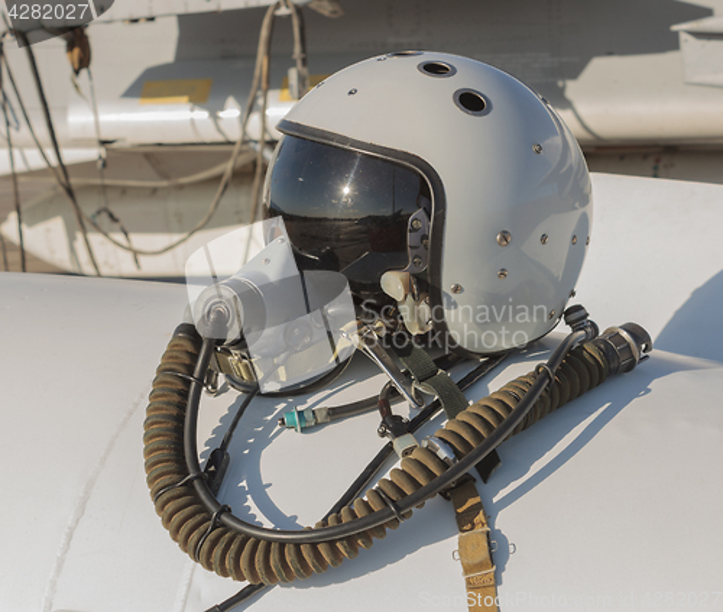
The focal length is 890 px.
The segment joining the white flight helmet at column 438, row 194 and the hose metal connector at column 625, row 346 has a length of 22 centimetres.
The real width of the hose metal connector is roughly 4 centimetres.
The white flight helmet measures 29 centimetres across.
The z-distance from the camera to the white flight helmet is 74 centimetres.
